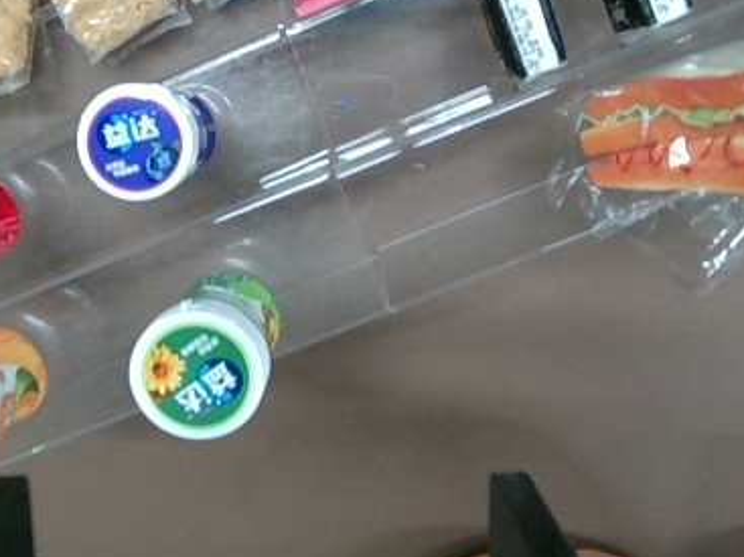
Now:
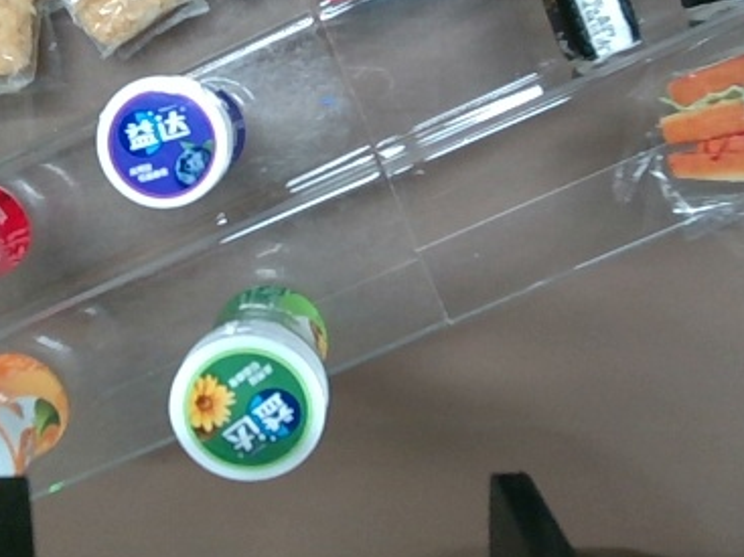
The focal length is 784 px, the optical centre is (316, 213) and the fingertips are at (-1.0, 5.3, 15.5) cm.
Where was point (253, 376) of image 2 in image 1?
[202, 347]
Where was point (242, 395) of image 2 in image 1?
[192, 364]
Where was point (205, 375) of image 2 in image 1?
[161, 345]
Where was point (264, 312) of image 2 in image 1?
[219, 294]
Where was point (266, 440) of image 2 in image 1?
[212, 403]
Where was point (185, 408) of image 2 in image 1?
[143, 373]
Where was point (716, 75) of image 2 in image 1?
[623, 95]
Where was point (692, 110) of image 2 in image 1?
[604, 125]
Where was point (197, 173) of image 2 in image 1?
[165, 170]
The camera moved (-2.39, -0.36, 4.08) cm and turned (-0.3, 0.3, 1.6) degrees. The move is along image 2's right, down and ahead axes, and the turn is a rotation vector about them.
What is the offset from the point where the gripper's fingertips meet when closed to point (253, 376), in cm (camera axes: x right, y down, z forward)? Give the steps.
Same point in image 1: (202, 347)
Lens distortion: small
With the camera's turn undone = (202, 347) rotated by (0.3, -0.3, -1.6) degrees = (202, 346)
Parallax in x = 202 − 253 = -51 px
Pixels from centre = 202 − 316 = -114 px
Depth = (focal length × move right − pixels from centre × move ahead) ÷ parallax = (784 × (-2.39) − (-114) × 4.08) ÷ (-51) = (-1873.76 − (-465.12)) ÷ (-51) = -1408.64 ÷ (-51) = 27.6 cm
Right of the camera = (x − centre x) × depth ÷ focal length = (253 − 316) × 27.6 ÷ 784 = -2.2 cm
Down from the camera = (y − centre y) × depth ÷ focal length = (376 − 213) × 27.6 ÷ 784 = 5.7 cm
Offset = (right, down, depth) − fingertips = (-2.2, 5.7, 27.6) − (-1.0, 5.3, 15.5) = (-1.2, 0.4, 12.1) cm
Between the fingers? no
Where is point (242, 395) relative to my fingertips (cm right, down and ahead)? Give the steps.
Same point in image 1: (192, 364)
Lens distortion: small
With the camera's turn undone = (192, 364) rotated by (0.3, -0.3, -1.6) degrees = (192, 363)
Parallax in x = 192 − 242 = -50 px
Pixels from centre = 192 − 316 = -124 px
Depth = (focal length × move right − pixels from centre × move ahead) ÷ parallax = (784 × (-2.39) − (-124) × 4.08) ÷ (-50) = (-1873.76 − (-505.92)) ÷ (-50) = -1367.84 ÷ (-50) = 27.4 cm
Right of the camera = (x − centre x) × depth ÷ focal length = (242 − 316) × 27.4 ÷ 784 = -2.6 cm
Down from the camera = (y − centre y) × depth ÷ focal length = (395 − 213) × 27.4 ÷ 784 = 6.4 cm
Offset = (right, down, depth) − fingertips = (-2.6, 6.4, 27.4) − (-1.0, 5.3, 15.5) = (-1.6, 1.1, 11.9) cm
Between the fingers? no
